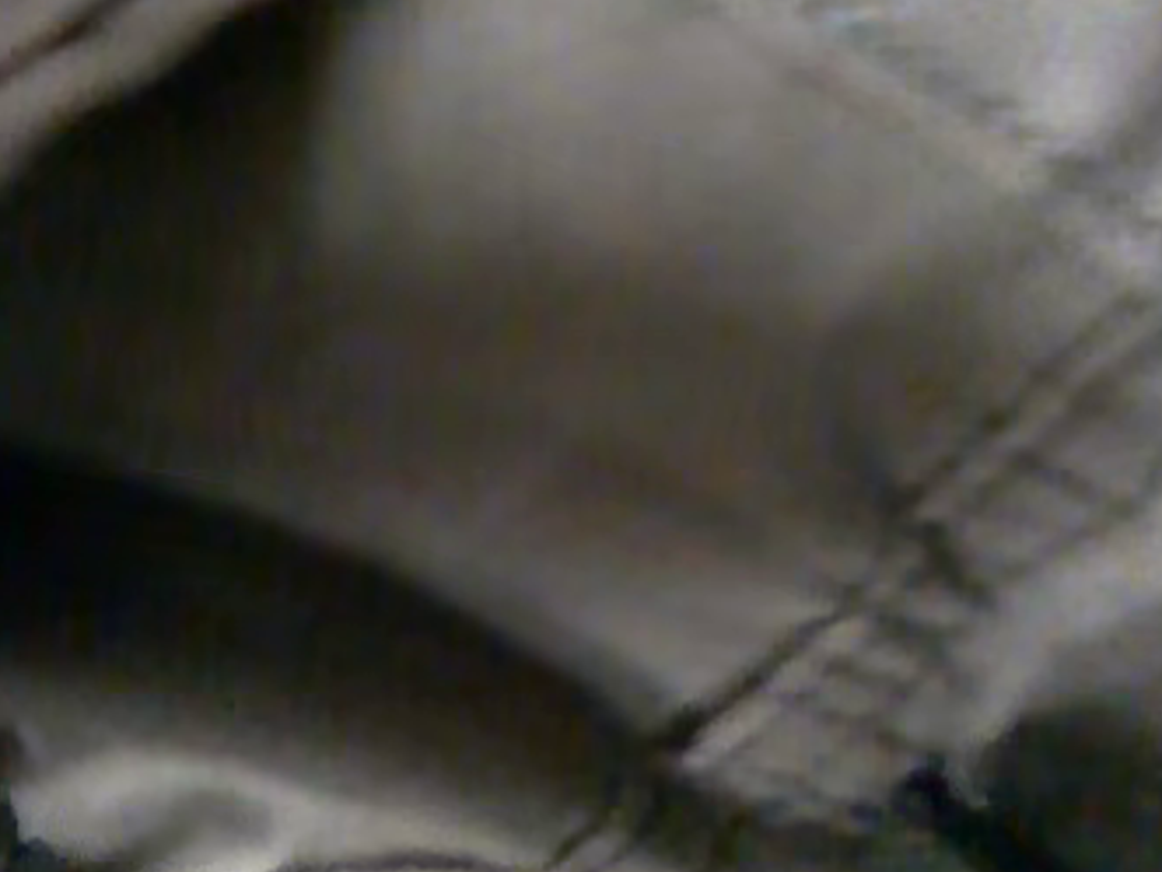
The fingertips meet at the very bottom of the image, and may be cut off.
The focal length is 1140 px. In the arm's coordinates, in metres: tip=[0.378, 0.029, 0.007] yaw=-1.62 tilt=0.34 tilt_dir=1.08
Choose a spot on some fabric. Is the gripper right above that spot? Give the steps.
Fabric: pixel (726, 281)
Where the gripper would land: (481, 774)
Offset right in the picture ≈ 0.019 m
Offset up in the picture ≈ 0.046 m
Picture right, in the arm's axes = (cos(yaw), sin(yaw)) = (cos(-1.62), sin(-1.62)) = (-0.049, -0.999)
Picture up, in the arm's axes = (-sin(yaw), cos(yaw)) = (0.999, -0.049)
Move = offset right × picture right + offset up × picture up = 0.019 × (-0.049, -0.999) + 0.046 × (0.999, -0.049) = (0.045, -0.021) m
Target = tip + move = (0.378, 0.029) + (0.045, -0.021) = (0.423, 0.008) m
Distance to move = √(0.045² + (-0.021)²) = 0.050 m
Lined up (within 0.02 m)? 0.050 ≥ 0.02, so no
